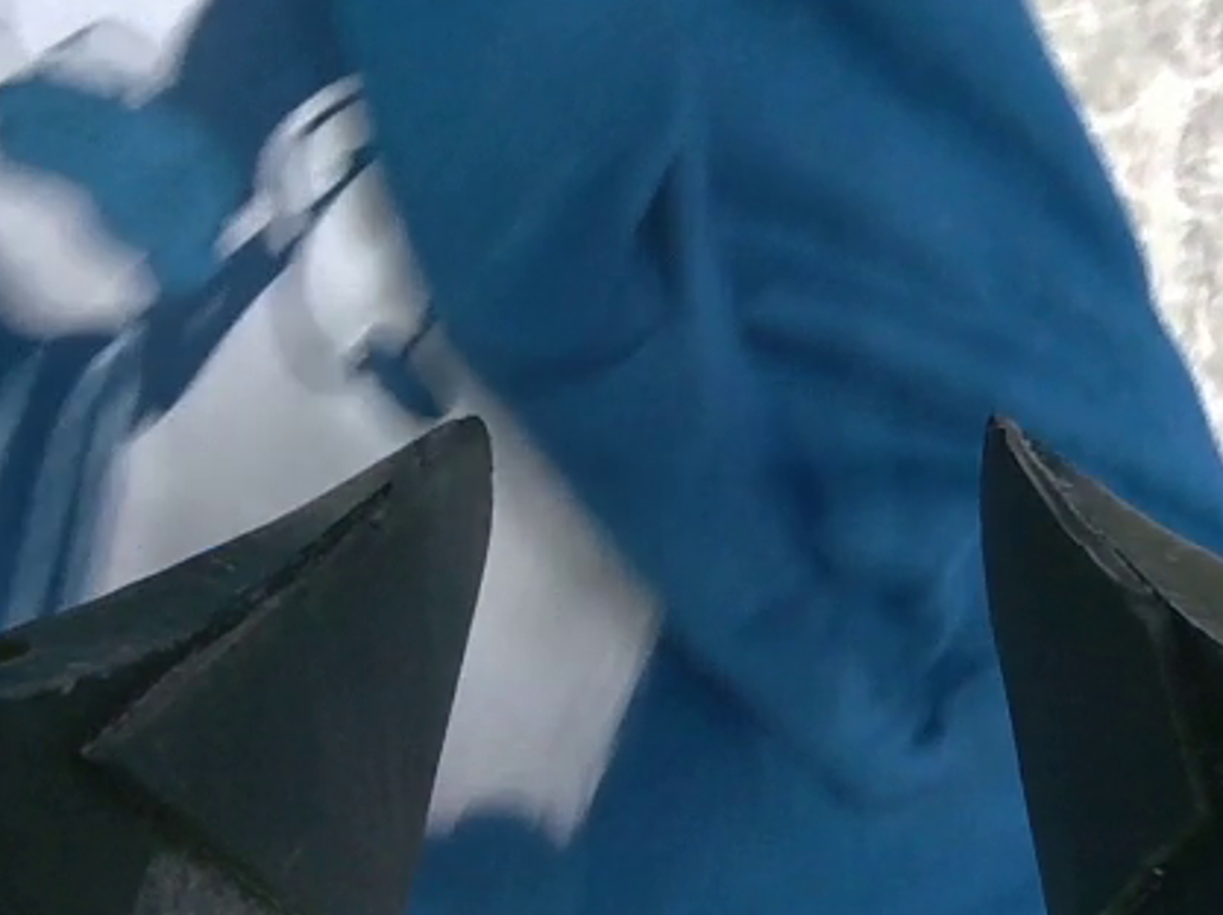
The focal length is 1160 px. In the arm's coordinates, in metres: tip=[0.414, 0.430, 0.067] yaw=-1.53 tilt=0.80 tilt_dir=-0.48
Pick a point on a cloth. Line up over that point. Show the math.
Cloth: pixel (725, 136)
Spot straight below the gripper: (619, 369)
Error right in the image ≈ 0.020 m
Error up in the image ≈ 0.037 m
Image right, in the arm's axes = (cos(yaw), sin(yaw)) = (cos(-1.53), sin(-1.53)) = (0.041, -0.999)
Image up, in the arm's axes = (-sin(yaw), cos(yaw)) = (0.999, 0.041)
Move = error right × image right + error up × image up = 0.020 × (0.041, -0.999) + 0.037 × (0.999, 0.041) = (0.038, -0.018) m
Target = tip + move = (0.414, 0.430) + (0.038, -0.018) = (0.452, 0.412) m
Length of the move = √(0.038² + (-0.018)²) = 0.042 m
Lined up before the move (within 0.02 m)? 0.042 ≥ 0.02, so no
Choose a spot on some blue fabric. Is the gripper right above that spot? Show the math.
Blue fabric: pixel (758, 200)
Spot straight below the gripper: (619, 369)
Error right in the image ≈ 0.025 m
Error up in the image ≈ 0.026 m
Image right, in the arm's axes = (cos(yaw), sin(yaw)) = (cos(-1.53), sin(-1.53)) = (0.041, -0.999)
Image up, in the arm's axes = (-sin(yaw), cos(yaw)) = (0.999, 0.041)
Move = error right × image right + error up × image up = 0.025 × (0.041, -0.999) + 0.026 × (0.999, 0.041) = (0.027, -0.024) m
Target = tip + move = (0.414, 0.430) + (0.027, -0.024) = (0.441, 0.406) m
Length of the move = √(0.027² + (-0.024)²) = 0.036 m
Lined up (within 0.02 m)? 0.036 ≥ 0.02, so no
